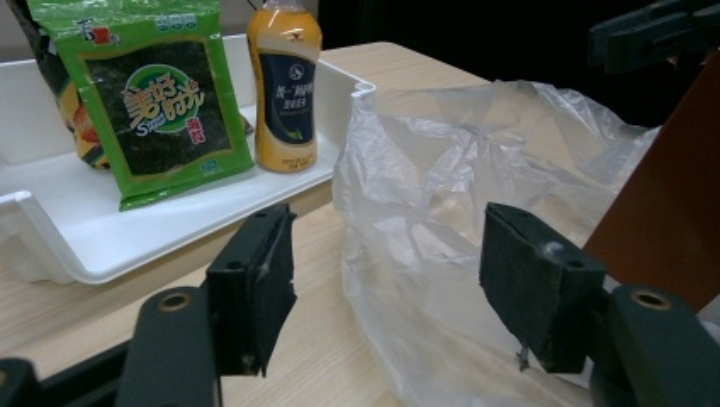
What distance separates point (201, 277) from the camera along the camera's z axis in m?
0.251

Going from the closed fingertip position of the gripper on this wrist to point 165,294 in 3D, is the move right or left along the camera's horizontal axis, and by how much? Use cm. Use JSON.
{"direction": "left", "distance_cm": 4.6}

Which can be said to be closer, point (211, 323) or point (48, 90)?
point (211, 323)

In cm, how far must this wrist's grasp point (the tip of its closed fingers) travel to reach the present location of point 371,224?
8.7

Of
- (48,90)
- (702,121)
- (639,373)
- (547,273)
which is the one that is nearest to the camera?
(639,373)

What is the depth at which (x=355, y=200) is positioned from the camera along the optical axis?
205 millimetres

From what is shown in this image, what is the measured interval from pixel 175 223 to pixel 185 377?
26.3 centimetres

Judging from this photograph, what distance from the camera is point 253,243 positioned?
0.079 m

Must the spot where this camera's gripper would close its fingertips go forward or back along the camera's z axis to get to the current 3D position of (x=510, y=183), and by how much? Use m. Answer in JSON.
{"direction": "forward", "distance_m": 0.086}

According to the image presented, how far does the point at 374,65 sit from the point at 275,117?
35.6 cm

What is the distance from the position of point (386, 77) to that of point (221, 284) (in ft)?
1.844

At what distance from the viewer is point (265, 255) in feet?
0.260

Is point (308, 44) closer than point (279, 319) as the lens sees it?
No

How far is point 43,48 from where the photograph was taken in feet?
0.847

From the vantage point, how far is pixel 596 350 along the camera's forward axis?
0.224ft

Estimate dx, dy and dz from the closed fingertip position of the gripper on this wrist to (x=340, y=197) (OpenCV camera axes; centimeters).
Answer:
(-2.1, -1.1, 10.1)

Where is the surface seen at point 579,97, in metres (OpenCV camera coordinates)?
(0.193, -0.094, 0.321)

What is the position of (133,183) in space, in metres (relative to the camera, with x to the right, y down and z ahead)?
(-0.176, -0.016, 0.285)

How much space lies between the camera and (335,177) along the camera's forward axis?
0.733 feet

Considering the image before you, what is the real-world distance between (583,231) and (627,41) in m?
0.156

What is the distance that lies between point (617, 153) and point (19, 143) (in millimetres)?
499

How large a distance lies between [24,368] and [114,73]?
0.868ft

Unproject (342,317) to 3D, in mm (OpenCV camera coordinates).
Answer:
(-11, 74, 239)

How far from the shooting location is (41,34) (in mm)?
253

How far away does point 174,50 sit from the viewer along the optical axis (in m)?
0.273

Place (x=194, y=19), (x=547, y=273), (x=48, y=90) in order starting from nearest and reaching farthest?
1. (x=547, y=273)
2. (x=194, y=19)
3. (x=48, y=90)

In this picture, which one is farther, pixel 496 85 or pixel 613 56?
pixel 496 85
